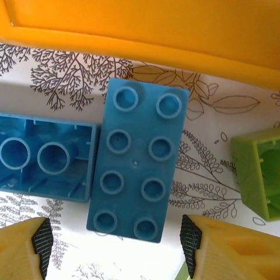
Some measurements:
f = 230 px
(1) Looking at this frame, how far are the fingertips from the orange container at 129,23?
Solution: 7.5 centimeters
(2) What's the left-right separation from the fingertips to the lime green lego at 269,172?
Solution: Right 6.0 centimeters
(3) In its own camera frame, must the tool tip rise or drop to point straight at the lime green lego at 269,172?
Solution: Up
